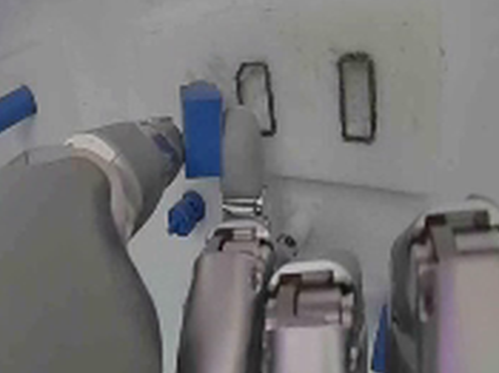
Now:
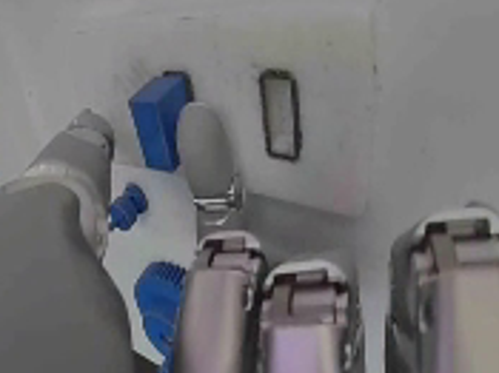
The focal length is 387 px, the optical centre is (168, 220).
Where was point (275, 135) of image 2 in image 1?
[350, 118]
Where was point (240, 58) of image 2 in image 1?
[320, 44]
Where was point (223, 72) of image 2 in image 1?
[302, 59]
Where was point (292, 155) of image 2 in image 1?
[367, 137]
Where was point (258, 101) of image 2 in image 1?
[335, 85]
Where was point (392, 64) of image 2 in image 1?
[455, 46]
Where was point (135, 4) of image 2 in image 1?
[212, 4]
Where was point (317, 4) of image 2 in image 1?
out of view
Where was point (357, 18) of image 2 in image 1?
[427, 2]
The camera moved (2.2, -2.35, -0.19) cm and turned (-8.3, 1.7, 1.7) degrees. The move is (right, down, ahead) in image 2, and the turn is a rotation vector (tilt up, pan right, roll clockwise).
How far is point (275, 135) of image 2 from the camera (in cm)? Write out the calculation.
Same point in image 1: (350, 118)
Lens distortion: too large to triangulate
Depth ≈ 11.3 cm
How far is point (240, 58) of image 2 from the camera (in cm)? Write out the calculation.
Same point in image 1: (320, 44)
Lens distortion: too large to triangulate
Depth ≈ 10.6 cm
